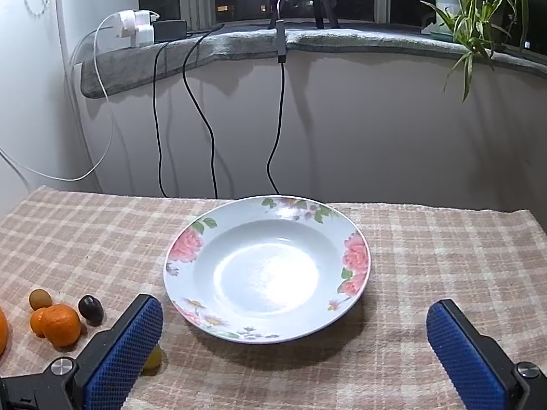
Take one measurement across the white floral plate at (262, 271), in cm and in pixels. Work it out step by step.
Real size ~ 17.2 cm
Edges: (164, 270), (369, 270)
Size in the image = 369 - 164 = 205 px
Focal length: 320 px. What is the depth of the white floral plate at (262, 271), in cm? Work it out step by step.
Depth = focal length * real size / size in the image = 320 * 17.2 / 205 = 26.8 cm
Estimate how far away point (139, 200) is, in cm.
40.9
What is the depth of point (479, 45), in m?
0.304
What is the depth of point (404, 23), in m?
0.996
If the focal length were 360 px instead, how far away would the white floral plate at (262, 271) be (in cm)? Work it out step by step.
Depth = focal length * real size / size in the image = 360 * 17.2 / 205 = 30.2 cm
